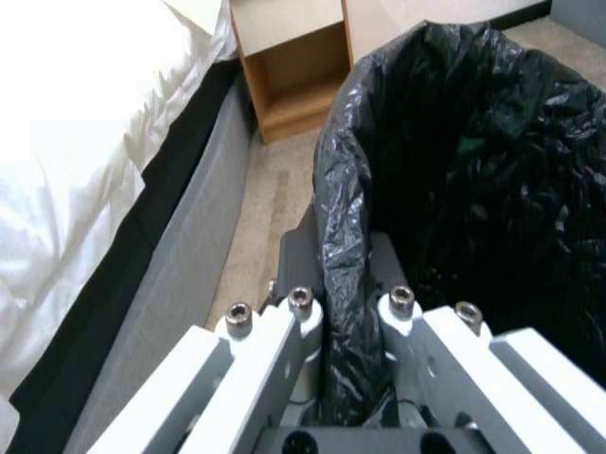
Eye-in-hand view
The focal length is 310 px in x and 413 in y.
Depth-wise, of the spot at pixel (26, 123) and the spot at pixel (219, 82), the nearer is the spot at pixel (26, 123).
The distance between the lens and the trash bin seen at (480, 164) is 18.7cm.
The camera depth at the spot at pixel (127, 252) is 56.6cm.
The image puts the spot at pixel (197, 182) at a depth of 82.5cm.
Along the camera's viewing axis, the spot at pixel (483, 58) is 16.5cm out.
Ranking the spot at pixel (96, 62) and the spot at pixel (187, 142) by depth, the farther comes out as the spot at pixel (187, 142).
